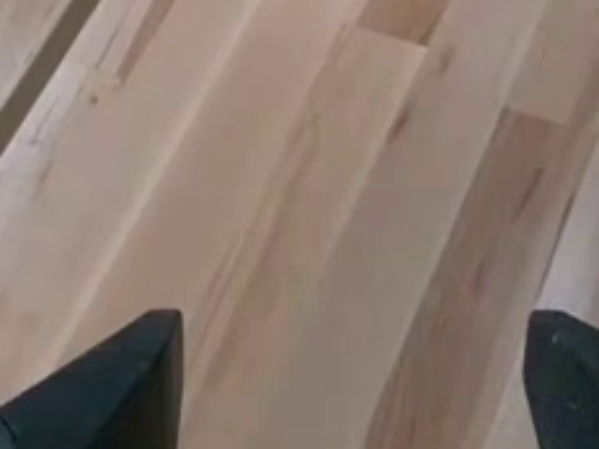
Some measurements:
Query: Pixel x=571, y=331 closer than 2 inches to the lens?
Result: nope
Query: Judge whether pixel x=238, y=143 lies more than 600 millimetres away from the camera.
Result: nope
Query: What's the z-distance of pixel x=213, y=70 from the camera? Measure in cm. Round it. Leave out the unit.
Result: 41
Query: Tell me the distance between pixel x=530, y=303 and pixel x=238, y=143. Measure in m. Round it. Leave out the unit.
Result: 0.15
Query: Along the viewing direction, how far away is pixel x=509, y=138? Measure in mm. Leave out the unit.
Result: 377
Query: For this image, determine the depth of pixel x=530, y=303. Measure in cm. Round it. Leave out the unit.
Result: 35
